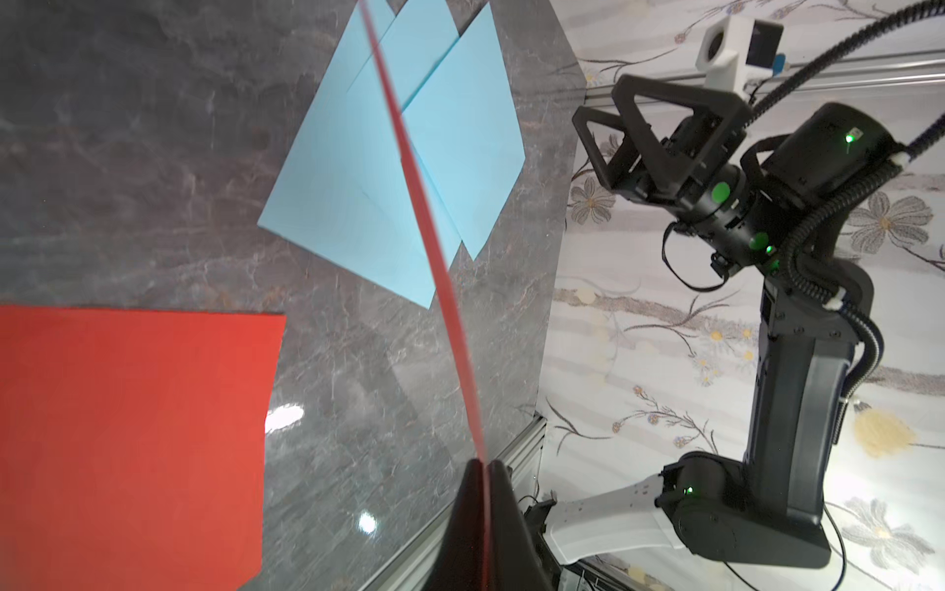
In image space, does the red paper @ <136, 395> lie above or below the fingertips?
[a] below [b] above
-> b
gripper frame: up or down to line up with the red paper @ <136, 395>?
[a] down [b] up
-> a
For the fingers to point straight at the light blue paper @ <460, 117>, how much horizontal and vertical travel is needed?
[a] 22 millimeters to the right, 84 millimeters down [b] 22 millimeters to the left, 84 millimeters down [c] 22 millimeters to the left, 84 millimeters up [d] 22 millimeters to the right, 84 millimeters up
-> c
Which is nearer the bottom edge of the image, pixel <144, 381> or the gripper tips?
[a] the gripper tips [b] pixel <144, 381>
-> a
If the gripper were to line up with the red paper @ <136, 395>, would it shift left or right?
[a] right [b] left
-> b
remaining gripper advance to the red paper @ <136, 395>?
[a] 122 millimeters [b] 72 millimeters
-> b
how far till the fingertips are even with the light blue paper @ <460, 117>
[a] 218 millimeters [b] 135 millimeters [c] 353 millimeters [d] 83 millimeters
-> c
